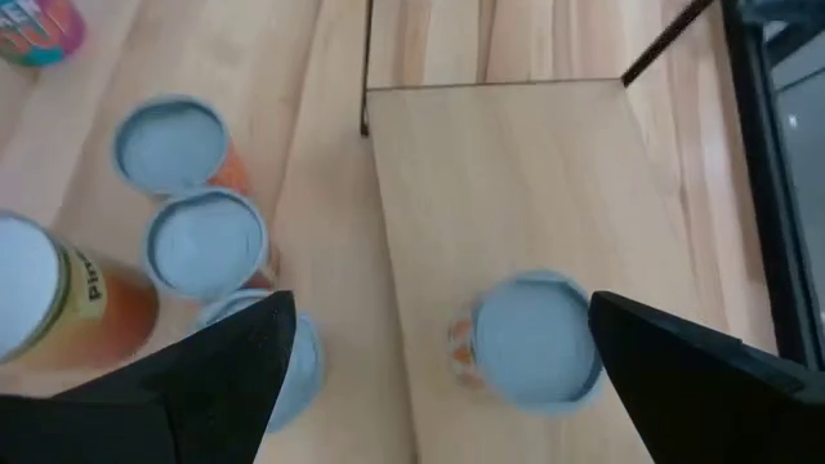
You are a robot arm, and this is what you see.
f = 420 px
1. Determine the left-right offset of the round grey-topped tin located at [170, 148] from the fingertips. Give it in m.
Left by 0.153 meters.
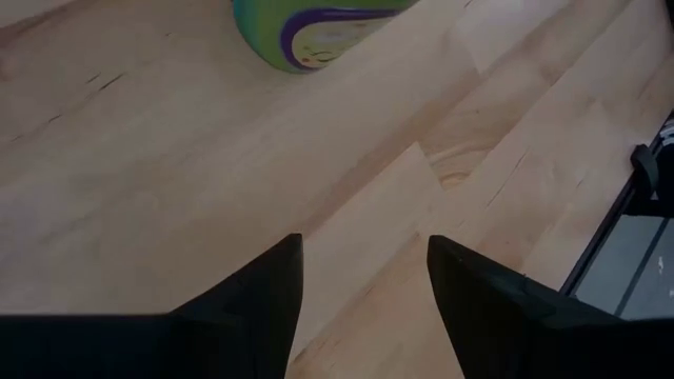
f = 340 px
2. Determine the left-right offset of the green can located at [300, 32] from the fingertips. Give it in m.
Left by 0.026 meters.
